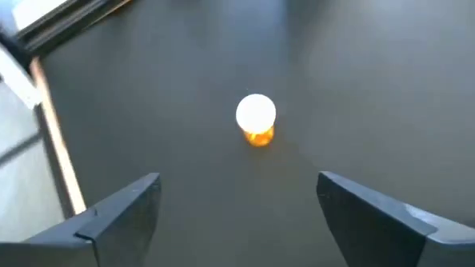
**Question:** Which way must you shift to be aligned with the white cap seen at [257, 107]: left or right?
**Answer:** right

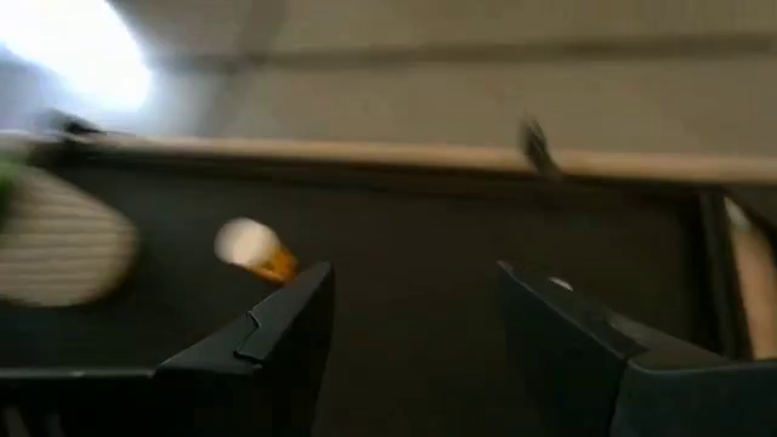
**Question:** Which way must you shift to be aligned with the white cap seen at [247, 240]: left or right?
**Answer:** left

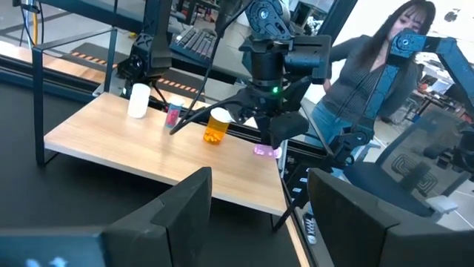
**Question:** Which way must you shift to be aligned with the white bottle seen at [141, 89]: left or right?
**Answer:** left

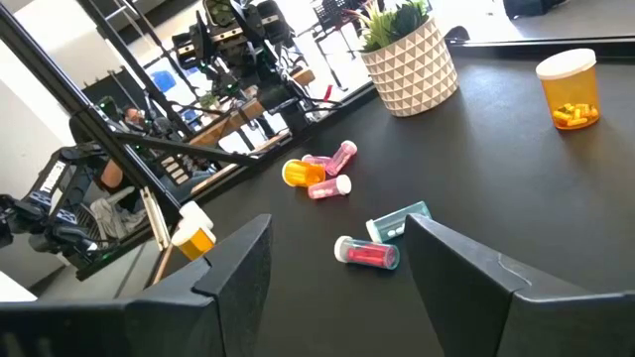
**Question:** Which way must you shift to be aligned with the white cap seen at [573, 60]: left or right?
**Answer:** right

